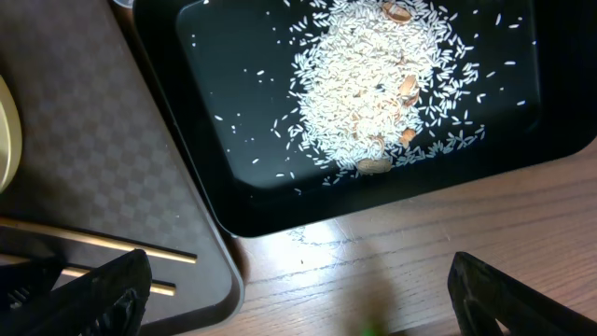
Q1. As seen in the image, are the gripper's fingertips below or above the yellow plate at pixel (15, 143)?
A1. below

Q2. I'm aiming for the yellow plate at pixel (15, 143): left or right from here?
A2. left

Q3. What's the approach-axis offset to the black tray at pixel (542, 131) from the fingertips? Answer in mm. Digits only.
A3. 156

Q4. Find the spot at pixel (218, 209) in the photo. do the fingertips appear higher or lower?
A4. lower

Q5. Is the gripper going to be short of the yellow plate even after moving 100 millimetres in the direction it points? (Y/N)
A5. Y

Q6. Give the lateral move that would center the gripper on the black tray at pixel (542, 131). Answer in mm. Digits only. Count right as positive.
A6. +193

